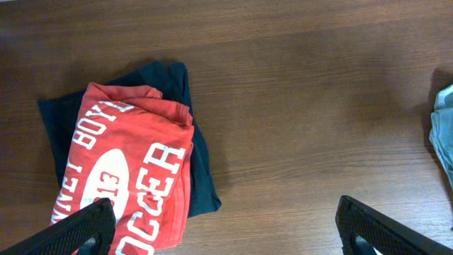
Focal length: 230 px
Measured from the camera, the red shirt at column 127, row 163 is 12.8 inches away.
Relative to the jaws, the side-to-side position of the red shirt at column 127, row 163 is 5.5 inches left.
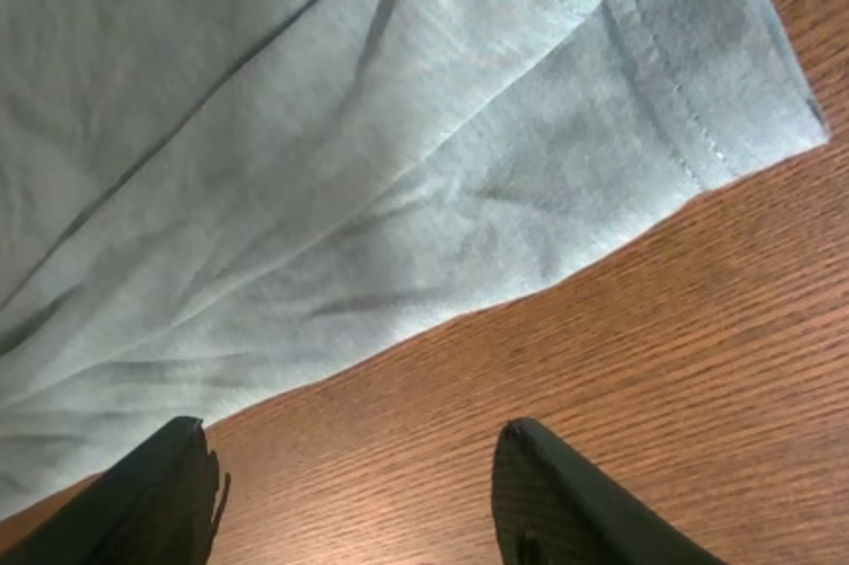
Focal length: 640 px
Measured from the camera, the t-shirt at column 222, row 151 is 7.4 inches away.
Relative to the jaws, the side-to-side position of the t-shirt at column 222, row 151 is 1.5 inches left.
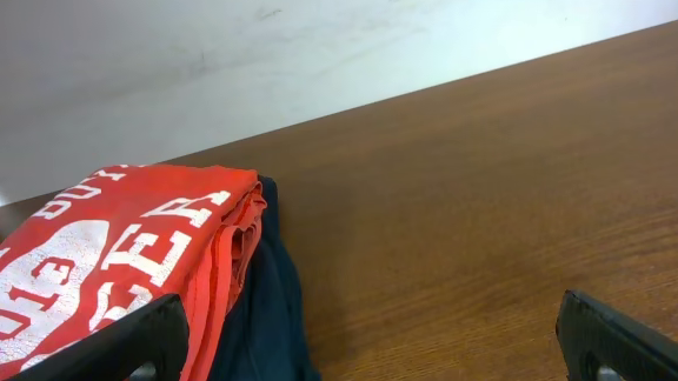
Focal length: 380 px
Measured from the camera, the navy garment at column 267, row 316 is 9.9 inches away.
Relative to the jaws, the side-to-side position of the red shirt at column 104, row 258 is 6.6 inches left.
